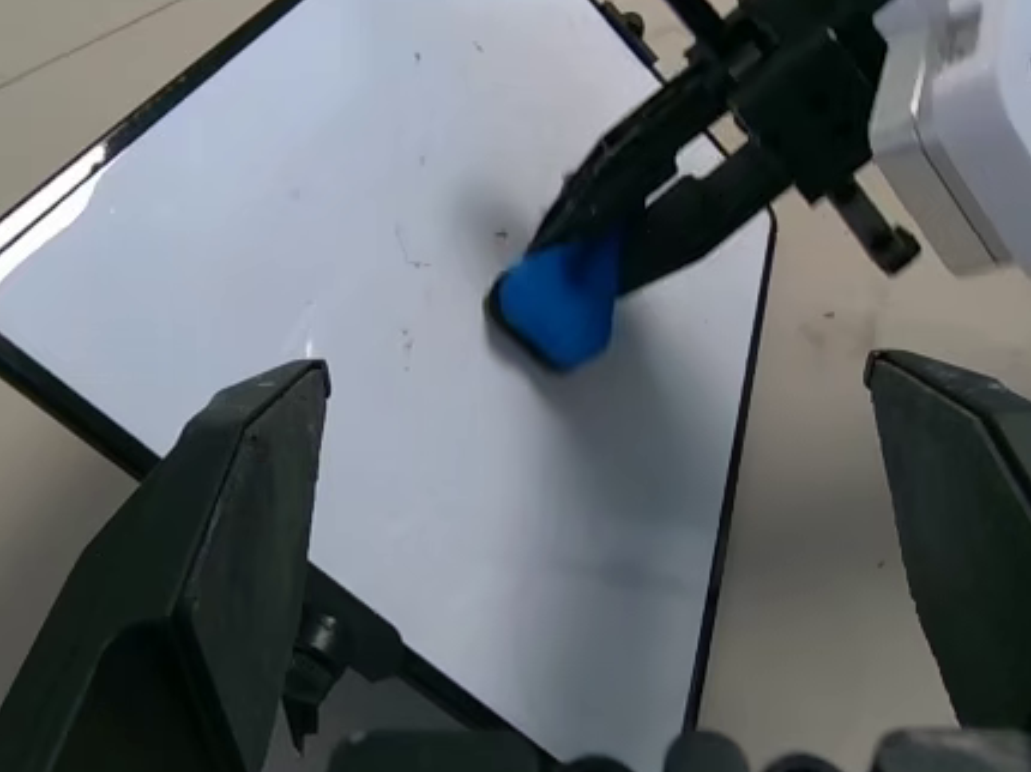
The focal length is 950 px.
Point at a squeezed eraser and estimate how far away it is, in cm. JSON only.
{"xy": [557, 298], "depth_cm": 10.9}
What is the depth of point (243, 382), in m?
0.08
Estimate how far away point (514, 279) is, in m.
0.11
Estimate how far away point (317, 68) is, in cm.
10.3
